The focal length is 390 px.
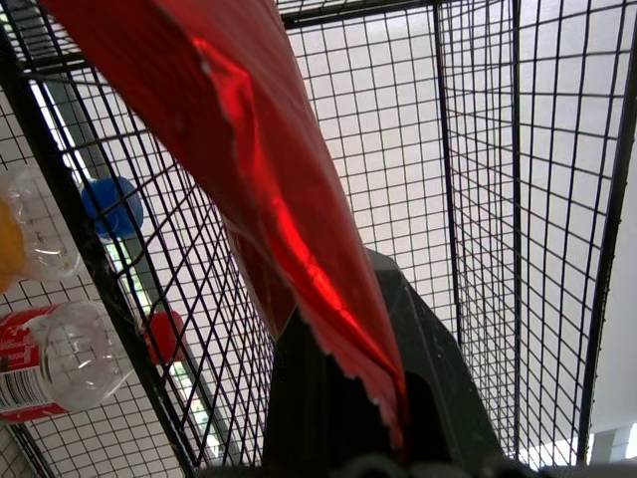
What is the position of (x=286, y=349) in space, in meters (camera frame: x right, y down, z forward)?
(-0.006, 0.020, 0.072)

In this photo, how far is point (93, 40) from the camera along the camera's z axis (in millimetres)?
61

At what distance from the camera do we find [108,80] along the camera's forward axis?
67 mm

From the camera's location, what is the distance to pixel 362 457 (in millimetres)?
60

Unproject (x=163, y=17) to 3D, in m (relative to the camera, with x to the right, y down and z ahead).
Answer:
(-0.023, -0.034, 0.059)

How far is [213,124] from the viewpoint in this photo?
6.1cm

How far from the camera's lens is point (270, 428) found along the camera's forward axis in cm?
6.7

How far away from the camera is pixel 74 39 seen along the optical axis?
63 millimetres

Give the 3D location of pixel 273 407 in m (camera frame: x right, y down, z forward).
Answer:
(-0.008, 0.029, 0.068)

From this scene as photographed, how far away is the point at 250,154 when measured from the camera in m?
0.062

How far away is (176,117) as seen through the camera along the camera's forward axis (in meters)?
0.063

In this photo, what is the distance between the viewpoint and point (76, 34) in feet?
0.203

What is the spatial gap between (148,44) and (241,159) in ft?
0.073
